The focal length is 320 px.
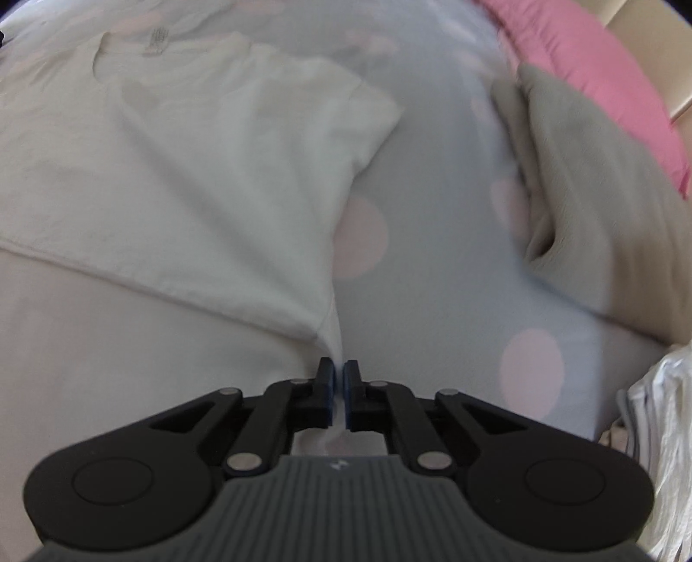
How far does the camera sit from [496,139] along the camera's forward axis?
299 millimetres

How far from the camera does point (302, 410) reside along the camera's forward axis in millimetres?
90

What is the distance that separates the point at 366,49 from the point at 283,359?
36.1cm

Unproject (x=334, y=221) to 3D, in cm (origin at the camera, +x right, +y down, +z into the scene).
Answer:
(-0.4, -4.4, 20.0)

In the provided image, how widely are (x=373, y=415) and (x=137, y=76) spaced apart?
34.4 cm

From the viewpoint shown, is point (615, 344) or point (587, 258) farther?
point (615, 344)

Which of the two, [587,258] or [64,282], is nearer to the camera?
[64,282]

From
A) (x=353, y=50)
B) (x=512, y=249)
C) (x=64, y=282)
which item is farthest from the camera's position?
(x=353, y=50)

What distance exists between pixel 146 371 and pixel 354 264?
0.137 meters

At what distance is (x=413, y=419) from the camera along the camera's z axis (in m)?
0.075

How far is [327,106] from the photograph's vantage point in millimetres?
239

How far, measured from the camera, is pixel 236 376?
0.513ft

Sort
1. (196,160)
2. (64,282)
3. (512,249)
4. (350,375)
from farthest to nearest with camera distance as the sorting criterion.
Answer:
(512,249) > (196,160) > (64,282) > (350,375)

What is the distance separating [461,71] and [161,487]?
0.497 meters

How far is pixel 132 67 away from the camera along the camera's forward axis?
0.218 meters

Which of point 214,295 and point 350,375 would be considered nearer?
point 350,375

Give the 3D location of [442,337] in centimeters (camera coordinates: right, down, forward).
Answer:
(6.4, 2.9, 19.8)

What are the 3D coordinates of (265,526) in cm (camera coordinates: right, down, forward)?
(-1.2, 3.6, 3.9)

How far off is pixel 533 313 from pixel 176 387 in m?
0.252

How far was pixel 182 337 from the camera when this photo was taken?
15.5 centimetres

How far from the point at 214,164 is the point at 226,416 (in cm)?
18.0

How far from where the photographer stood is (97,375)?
0.134m

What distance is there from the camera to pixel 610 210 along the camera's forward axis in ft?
0.750
